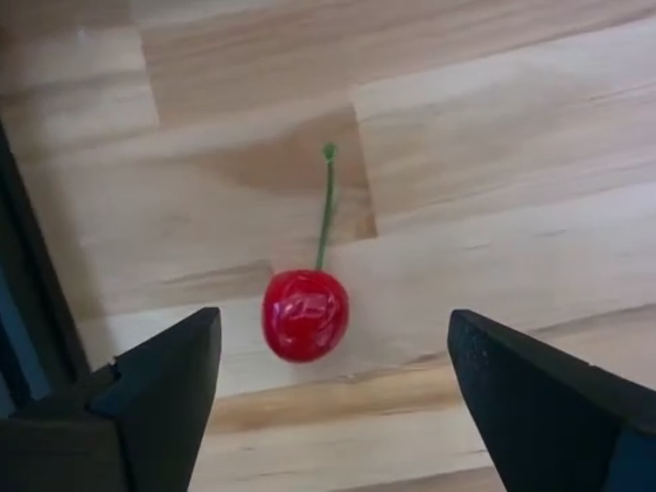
Q: What is the distance between the camera and the single red cherry located at (x=306, y=315)?
a: 22.0 inches
b: 10.2 inches
c: 2.2 inches
d: 4.7 inches
A: d: 4.7 inches
Q: When you look at this photo, can you tell me which of the two, the point at (x=257, y=412) or the point at (x=448, y=90), is positioned farther away from the camera that took it?
a: the point at (x=257, y=412)
b: the point at (x=448, y=90)
A: a: the point at (x=257, y=412)
Q: Find the depth of the point at (x=40, y=208).
a: 3.1 inches
b: 8.4 inches
c: 1.9 inches
d: 5.1 inches
A: d: 5.1 inches
Q: The point at (x=413, y=219) — depth?
a: 22.5 inches
b: 2.6 inches
c: 5.3 inches
d: 10.9 inches
A: c: 5.3 inches
Q: Is it the case that the point at (x=347, y=470) is closer to the camera than the point at (x=120, y=182)?
a: Yes
b: No
A: b: No
Q: What's the range from the camera to the point at (x=47, y=30)?
a: 4.8 inches
b: 2.5 inches
A: a: 4.8 inches
